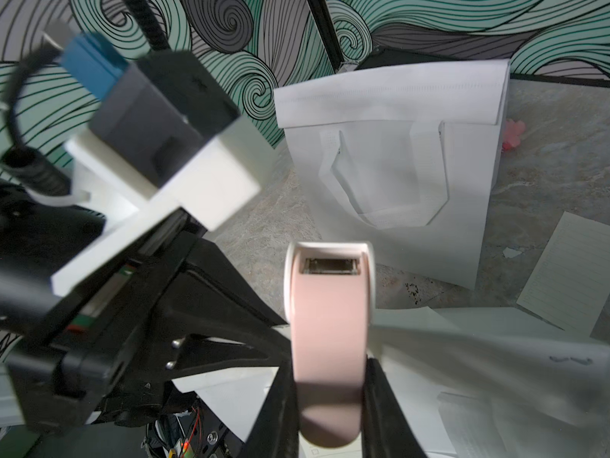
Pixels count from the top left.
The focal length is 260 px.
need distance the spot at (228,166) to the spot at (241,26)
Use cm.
~64.2 centimeters.
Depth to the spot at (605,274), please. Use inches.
~10.8 inches.
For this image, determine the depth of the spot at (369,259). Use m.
~0.084 meters.
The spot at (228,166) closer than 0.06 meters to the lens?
No.
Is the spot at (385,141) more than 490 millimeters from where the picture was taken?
No.
